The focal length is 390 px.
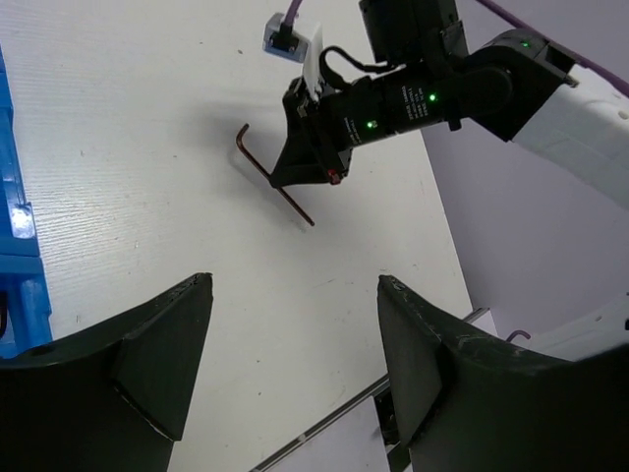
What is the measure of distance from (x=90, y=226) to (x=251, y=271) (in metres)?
0.173

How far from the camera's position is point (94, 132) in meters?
0.369

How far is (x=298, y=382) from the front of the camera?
0.462 metres

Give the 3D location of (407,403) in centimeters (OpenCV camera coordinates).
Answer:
(2.7, 4.4, 10.4)

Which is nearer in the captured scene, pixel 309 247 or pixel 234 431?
pixel 234 431

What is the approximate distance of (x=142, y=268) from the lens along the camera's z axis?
1.225 feet

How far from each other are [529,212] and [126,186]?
673mm

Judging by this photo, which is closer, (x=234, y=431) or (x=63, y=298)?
(x=63, y=298)

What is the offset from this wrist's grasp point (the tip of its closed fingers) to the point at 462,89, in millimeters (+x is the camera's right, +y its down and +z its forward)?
(128, -135, 153)

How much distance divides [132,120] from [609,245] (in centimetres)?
73.4

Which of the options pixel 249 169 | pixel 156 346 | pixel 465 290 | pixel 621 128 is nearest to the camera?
pixel 156 346

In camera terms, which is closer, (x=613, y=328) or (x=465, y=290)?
(x=613, y=328)

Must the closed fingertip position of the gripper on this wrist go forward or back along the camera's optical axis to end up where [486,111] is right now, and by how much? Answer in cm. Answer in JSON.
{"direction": "forward", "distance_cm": 15.0}

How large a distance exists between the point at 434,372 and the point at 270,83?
1.694 ft

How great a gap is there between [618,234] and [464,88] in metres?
0.513

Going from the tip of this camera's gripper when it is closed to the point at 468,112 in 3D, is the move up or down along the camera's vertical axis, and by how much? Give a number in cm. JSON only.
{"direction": "up", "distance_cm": 11.9}

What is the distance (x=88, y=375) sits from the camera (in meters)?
0.068

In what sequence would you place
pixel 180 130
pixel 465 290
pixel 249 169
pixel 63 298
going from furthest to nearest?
pixel 465 290 > pixel 249 169 > pixel 180 130 > pixel 63 298

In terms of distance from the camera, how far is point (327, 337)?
1.655 ft

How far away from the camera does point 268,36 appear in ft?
1.090

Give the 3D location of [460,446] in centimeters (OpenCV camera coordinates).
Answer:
(2.8, 3.8, 7.1)

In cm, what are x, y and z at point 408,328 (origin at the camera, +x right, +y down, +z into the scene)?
(2.7, 2.3, 10.1)

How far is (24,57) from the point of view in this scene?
0.343m

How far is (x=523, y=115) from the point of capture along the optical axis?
29.0 centimetres

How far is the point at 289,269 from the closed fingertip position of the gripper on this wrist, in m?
0.338

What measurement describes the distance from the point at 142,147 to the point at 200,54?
0.493 ft

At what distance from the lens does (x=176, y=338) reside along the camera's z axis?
111mm
